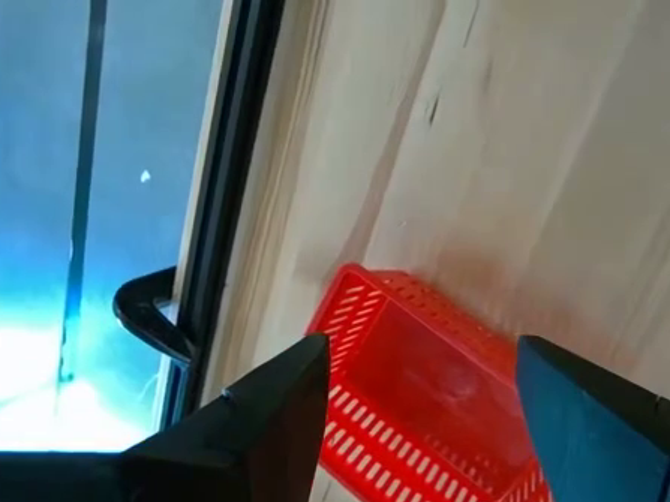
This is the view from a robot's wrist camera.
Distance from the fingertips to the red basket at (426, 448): 211 mm.
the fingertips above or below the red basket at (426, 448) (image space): Above.
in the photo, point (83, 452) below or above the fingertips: Below.
